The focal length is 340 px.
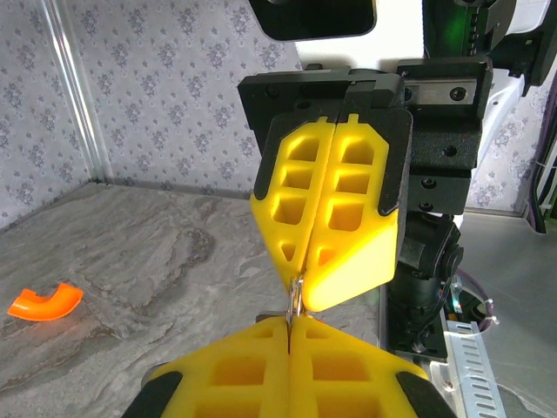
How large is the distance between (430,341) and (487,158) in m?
0.430

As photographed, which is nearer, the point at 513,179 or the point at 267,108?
the point at 267,108

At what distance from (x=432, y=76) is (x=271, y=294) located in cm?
42.1

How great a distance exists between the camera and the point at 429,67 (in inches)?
5.19

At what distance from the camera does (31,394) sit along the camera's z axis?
1.226ft

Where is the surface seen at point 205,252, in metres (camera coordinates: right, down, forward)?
(-0.134, 0.076, 0.597)

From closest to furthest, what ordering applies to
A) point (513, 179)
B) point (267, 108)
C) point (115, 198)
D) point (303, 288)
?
1. point (303, 288)
2. point (267, 108)
3. point (513, 179)
4. point (115, 198)

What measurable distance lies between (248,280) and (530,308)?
40.9cm

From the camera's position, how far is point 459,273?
0.536 m

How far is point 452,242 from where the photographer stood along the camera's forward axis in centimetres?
40.2

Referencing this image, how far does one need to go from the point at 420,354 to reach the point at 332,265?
373mm

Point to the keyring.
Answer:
[296, 300]

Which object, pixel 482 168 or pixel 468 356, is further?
pixel 482 168

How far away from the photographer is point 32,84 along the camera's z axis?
0.722 m

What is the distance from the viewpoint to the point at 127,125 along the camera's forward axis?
84.4 cm

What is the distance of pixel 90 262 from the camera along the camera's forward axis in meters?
0.575

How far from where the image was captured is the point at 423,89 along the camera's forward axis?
0.135 metres

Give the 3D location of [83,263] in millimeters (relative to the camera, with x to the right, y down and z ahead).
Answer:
(-337, 91, 573)
